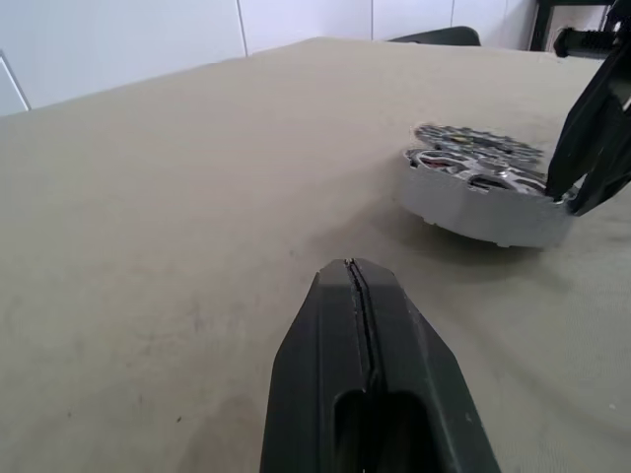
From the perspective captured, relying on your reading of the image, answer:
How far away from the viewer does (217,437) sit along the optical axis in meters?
0.14

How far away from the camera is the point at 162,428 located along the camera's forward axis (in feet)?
0.46

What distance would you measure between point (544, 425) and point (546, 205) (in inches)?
3.85

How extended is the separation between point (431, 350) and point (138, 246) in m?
0.22

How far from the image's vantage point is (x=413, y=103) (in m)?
0.43

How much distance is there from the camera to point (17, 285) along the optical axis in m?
0.22

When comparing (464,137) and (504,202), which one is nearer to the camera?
(504,202)

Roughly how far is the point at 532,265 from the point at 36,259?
28.8cm

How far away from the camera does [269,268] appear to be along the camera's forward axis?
210 mm

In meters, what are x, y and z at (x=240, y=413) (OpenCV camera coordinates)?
(-0.028, 0.065, 0.142)

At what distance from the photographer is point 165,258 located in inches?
8.84

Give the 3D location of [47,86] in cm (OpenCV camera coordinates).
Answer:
(-39.8, -22.8, 56.0)

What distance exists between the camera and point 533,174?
8.35 inches

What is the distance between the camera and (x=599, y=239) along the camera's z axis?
210 mm

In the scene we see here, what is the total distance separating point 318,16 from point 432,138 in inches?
28.79

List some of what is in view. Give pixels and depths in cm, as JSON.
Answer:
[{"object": "housing", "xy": [482, 201], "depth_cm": 17.9}, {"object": "lid", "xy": [472, 142], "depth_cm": 25.8}]

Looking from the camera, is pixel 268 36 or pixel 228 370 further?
pixel 268 36

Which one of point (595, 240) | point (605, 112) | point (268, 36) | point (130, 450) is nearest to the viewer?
point (130, 450)
